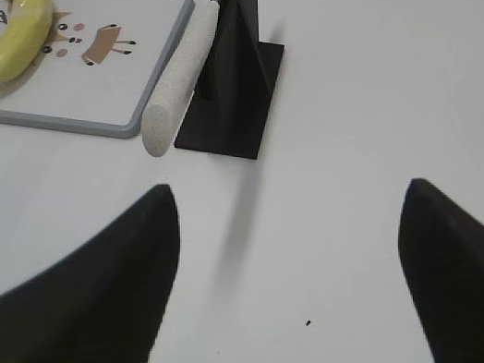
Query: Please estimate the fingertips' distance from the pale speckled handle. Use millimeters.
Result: 160 millimetres
